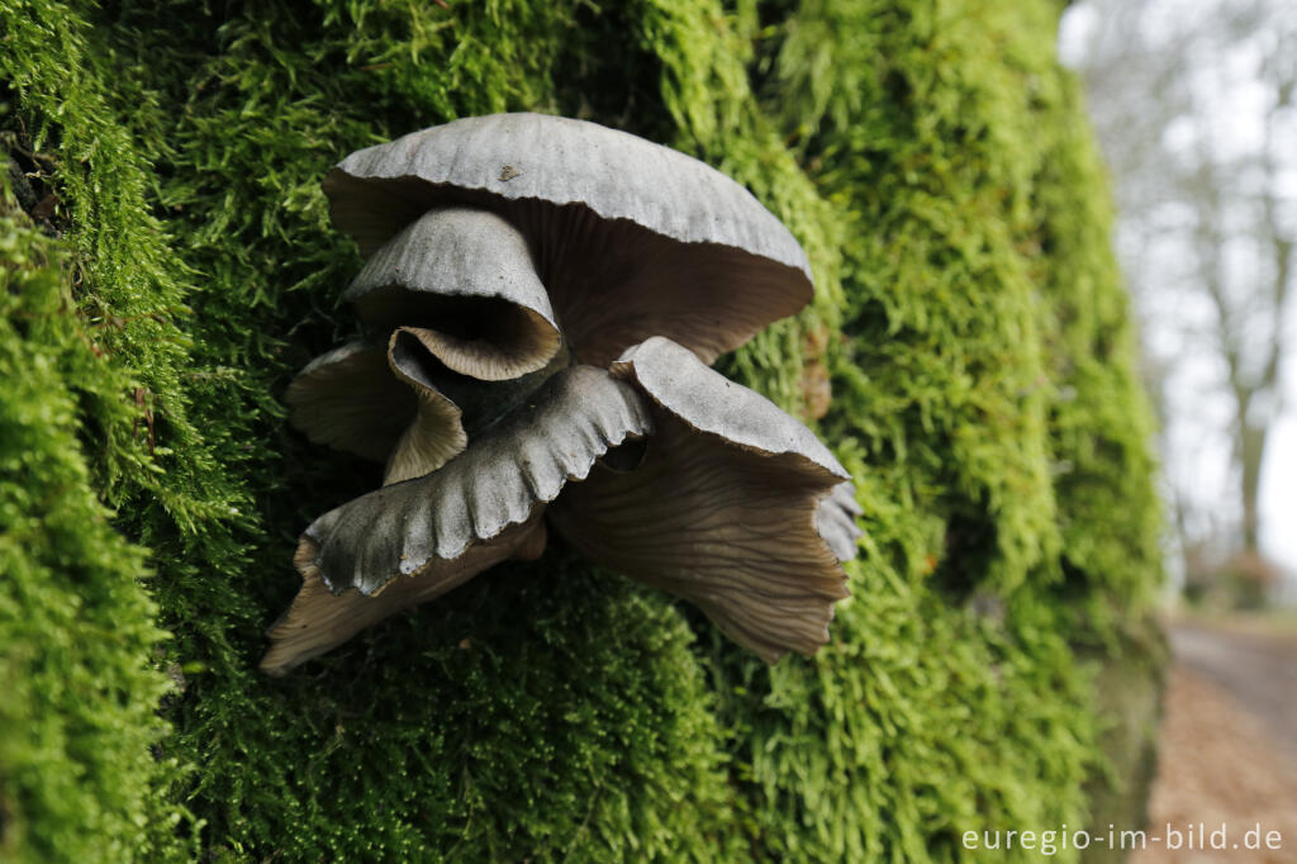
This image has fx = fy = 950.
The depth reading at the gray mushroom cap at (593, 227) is 177 mm.
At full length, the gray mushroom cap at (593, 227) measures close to 88 mm.
